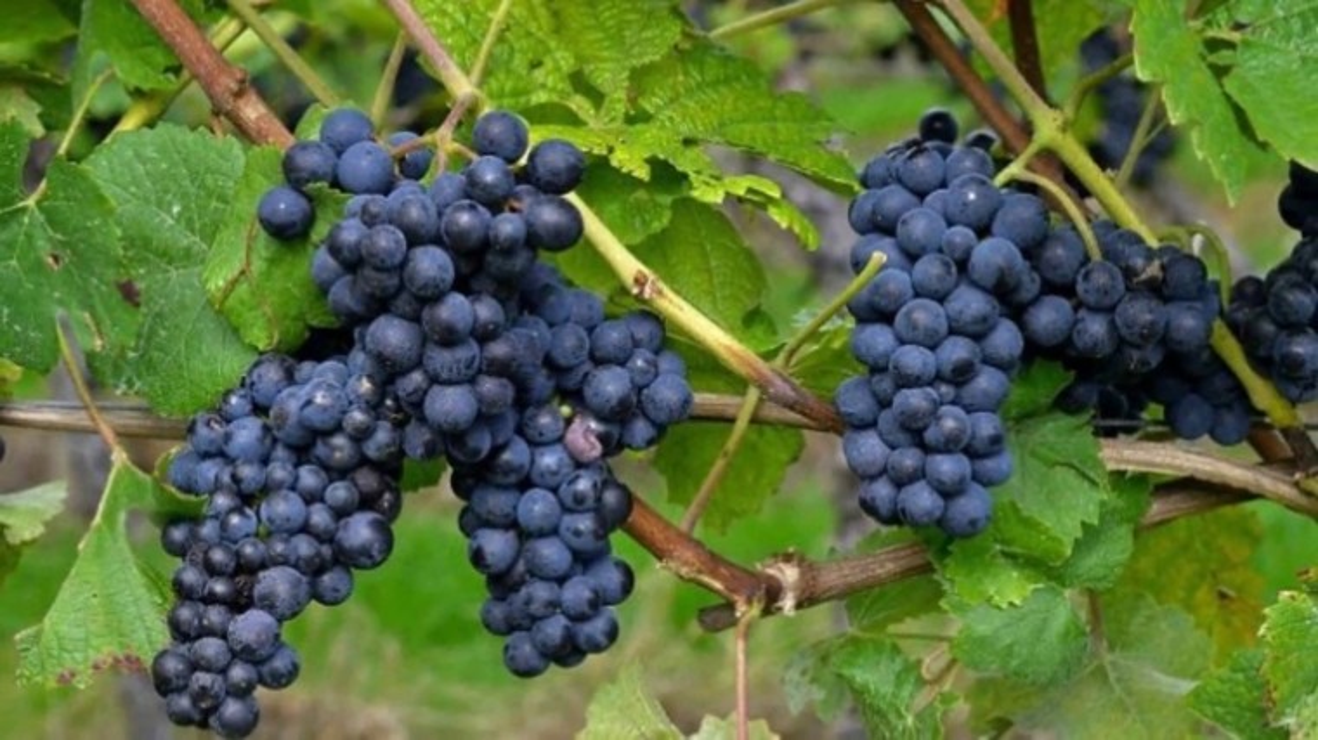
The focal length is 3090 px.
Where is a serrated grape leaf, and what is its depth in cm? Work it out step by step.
Position in the image: (174, 260)
Edges: (163, 125), (188, 409)
Span in pixels = √((188 − 163)² + (409 − 125)²) = 285 px
Real span ≈ 7.6 cm
Depth = focal length × real span ÷ span in pixels = 3090 × 7.6 ÷ 285 = 82.4 cm
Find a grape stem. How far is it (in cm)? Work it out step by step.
Position in the image: (755, 390)
Edges: (682, 529), (876, 252)
Span in pixels = √((876 − 682)² + (529 − 252)²) = 338 px
Real span ≈ 9.5 cm
Depth = focal length × real span ÷ span in pixels = 3090 × 9.5 ÷ 338 = 86.8 cm
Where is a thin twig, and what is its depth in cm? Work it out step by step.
Position in the image: (84, 389)
Edges: (56, 324), (111, 447)
Span in pixels = √((111 − 56)² + (447 − 324)²) = 135 px
Real span ≈ 3.8 cm
Depth = focal length × real span ÷ span in pixels = 3090 × 3.8 ÷ 135 = 87.0 cm
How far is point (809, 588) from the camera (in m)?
0.873
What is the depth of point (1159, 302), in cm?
83.4
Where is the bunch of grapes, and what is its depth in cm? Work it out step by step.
Position in the image: (937, 330)
Edges: (923, 524), (947, 115)
Span in pixels = √((947 − 923)² + (524 − 115)²) = 410 px
Real span ≈ 10.8 cm
Depth = focal length × real span ÷ span in pixels = 3090 × 10.8 ÷ 410 = 81.4 cm
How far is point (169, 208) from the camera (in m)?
0.820
